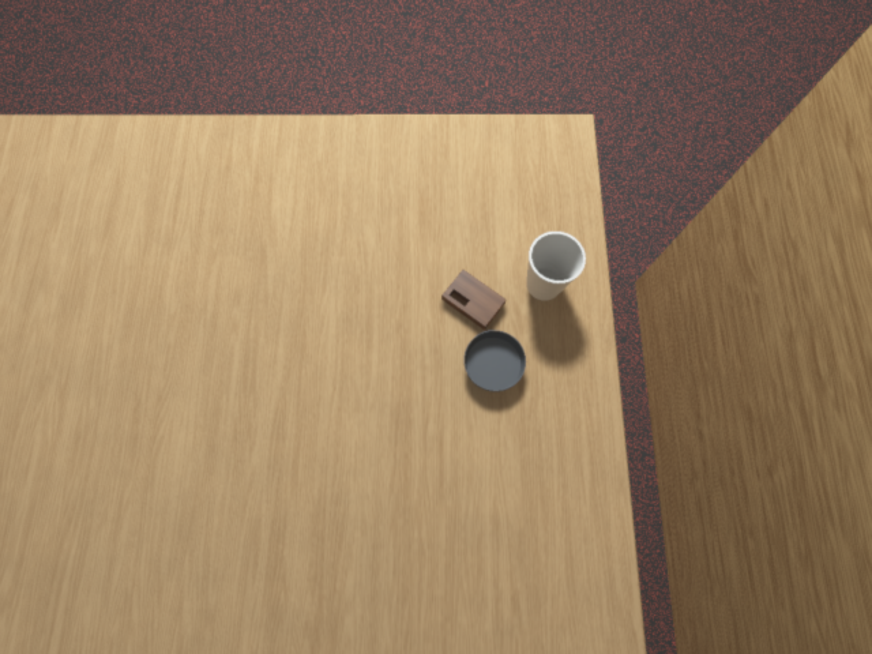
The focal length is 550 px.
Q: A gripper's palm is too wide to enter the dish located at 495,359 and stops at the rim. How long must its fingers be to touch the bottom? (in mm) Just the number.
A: 20
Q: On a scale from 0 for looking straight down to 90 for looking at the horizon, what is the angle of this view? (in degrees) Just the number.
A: 17
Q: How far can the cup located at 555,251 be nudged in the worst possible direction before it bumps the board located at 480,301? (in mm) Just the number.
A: 36
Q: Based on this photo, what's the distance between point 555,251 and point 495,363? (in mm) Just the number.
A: 169
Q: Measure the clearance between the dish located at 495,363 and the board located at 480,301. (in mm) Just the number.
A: 8
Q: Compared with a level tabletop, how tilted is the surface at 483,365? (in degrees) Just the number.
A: 0
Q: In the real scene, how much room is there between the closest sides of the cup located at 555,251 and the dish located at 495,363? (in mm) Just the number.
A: 69
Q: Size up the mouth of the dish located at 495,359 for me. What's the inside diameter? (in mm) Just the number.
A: 80
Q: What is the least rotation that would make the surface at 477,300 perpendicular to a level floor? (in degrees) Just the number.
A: 90
